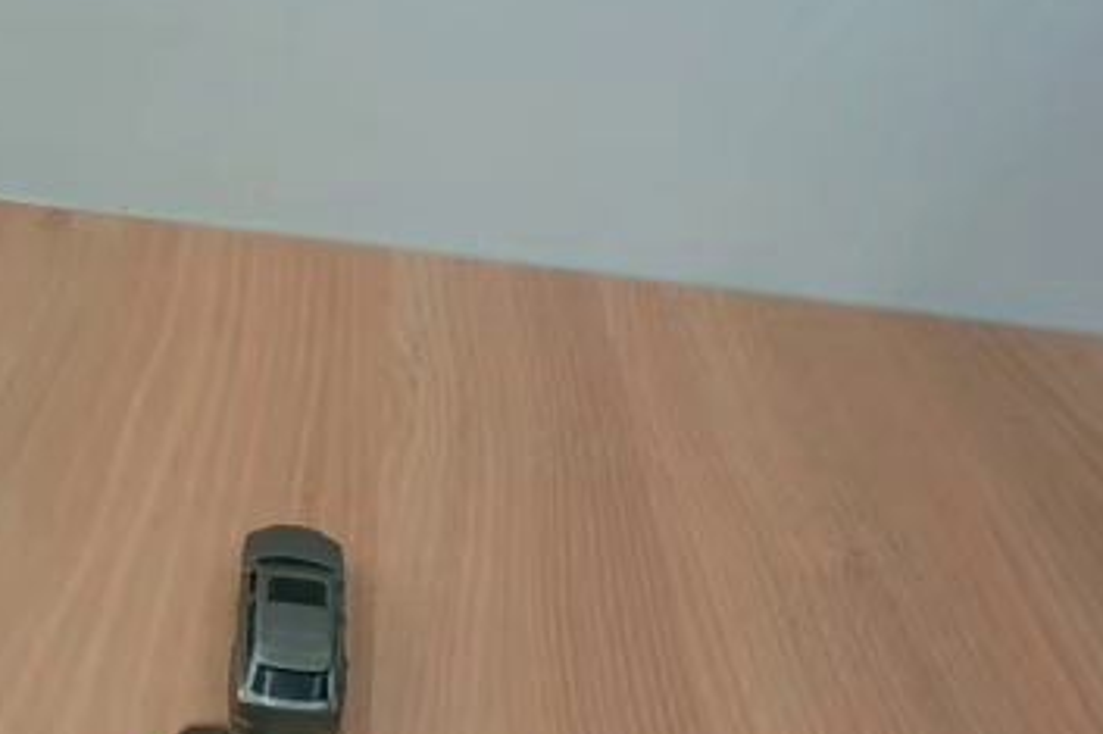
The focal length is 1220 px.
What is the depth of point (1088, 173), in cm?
46.8
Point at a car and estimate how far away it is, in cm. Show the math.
Pixel: (292, 570)
Edges: (239, 630), (345, 630)
Size in pixels = 345 - 239 = 106 px
Real size ≈ 2.5 cm
Depth = focal length × real size / size in pixels = 1220 × 2.5 / 106 = 28.8 cm
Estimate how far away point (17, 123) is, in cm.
45.9
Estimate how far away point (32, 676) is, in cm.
28.5
